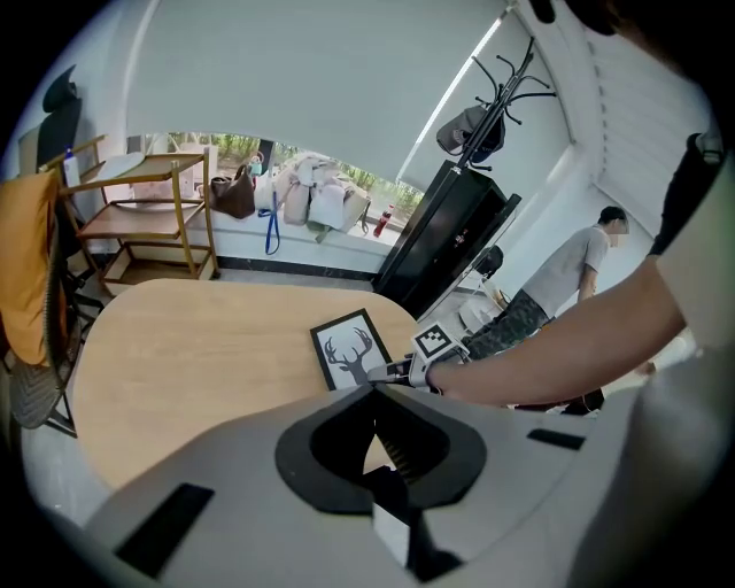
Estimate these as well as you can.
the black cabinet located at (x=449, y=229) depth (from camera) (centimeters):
81.2
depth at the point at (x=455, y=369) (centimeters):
25.5
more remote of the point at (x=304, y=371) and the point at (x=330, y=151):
point at (x=330, y=151)
